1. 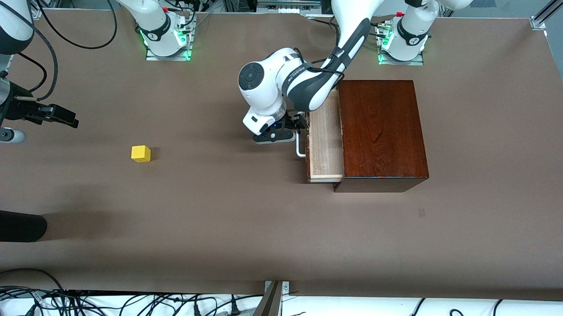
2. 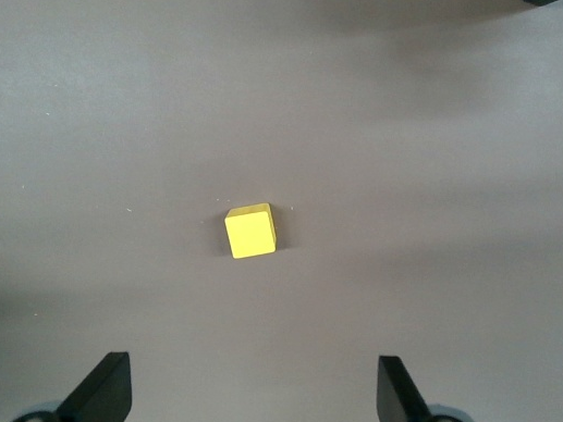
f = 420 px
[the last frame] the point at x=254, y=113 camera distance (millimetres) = 494
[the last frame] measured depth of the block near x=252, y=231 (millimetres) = 476
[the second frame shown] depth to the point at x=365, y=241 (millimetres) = 530
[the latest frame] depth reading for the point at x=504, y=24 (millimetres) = 473
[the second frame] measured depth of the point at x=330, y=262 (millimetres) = 536
